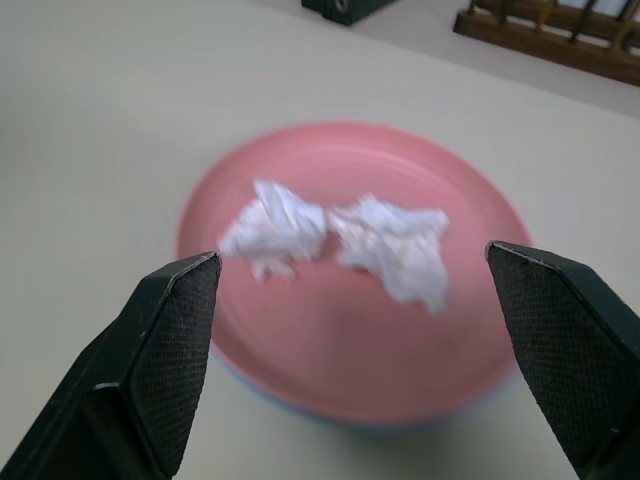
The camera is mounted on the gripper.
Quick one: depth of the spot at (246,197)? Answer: It's about 241 mm away.
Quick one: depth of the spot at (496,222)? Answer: It's about 247 mm away.
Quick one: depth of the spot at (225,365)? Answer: It's about 187 mm away.
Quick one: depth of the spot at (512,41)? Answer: It's about 472 mm away.
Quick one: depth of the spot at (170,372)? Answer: It's about 69 mm away.
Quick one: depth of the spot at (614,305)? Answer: It's about 65 mm away.
